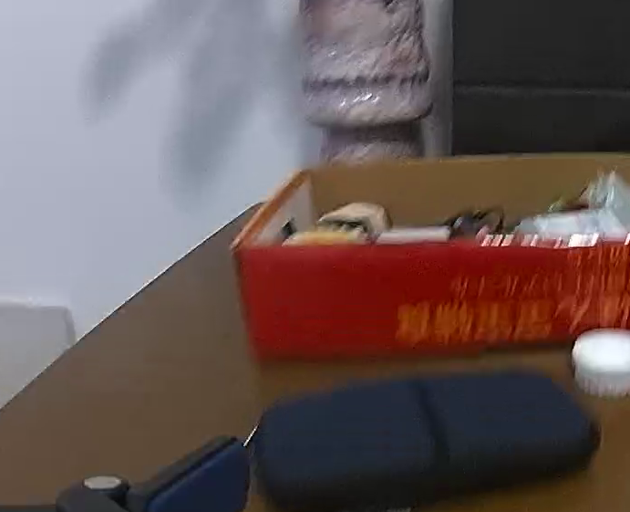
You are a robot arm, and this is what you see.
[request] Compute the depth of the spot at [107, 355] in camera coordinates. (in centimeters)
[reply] roughly 42.8 cm
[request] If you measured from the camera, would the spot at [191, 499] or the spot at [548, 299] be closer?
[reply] the spot at [191, 499]
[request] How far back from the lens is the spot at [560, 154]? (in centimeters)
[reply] roughly 54.5 cm
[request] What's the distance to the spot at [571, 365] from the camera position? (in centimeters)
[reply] roughly 34.6 cm
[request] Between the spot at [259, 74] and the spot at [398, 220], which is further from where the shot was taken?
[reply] the spot at [259, 74]
